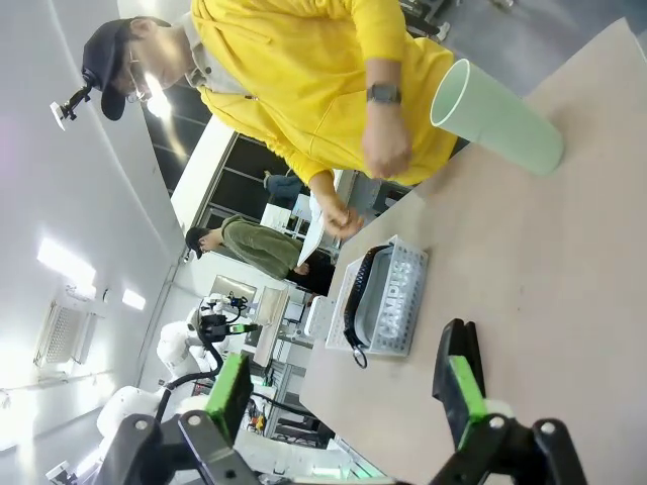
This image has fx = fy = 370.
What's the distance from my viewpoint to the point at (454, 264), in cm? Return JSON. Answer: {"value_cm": 55.5}
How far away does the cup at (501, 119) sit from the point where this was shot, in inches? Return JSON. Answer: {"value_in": 13.6}
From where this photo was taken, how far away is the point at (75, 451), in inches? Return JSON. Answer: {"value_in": 111.5}
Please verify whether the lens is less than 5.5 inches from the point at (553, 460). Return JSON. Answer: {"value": true}
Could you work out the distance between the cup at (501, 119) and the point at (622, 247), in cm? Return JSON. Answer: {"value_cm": 18.3}
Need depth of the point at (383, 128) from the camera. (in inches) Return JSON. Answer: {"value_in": 21.1}
